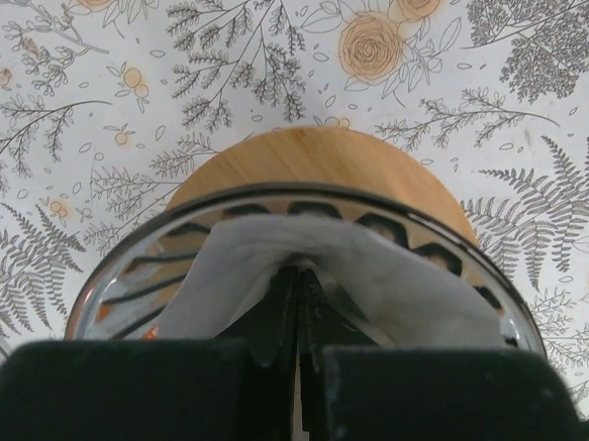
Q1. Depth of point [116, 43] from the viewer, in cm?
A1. Looks like 26.1 cm.

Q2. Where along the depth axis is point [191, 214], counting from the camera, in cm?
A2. Maybe 11.9 cm.

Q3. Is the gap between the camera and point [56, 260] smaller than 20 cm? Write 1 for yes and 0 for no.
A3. 0

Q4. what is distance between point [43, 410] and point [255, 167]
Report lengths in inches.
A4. approx 4.3 in

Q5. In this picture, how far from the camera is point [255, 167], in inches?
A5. About 5.3 in from the camera.

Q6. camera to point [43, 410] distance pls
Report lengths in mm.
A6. 30 mm.

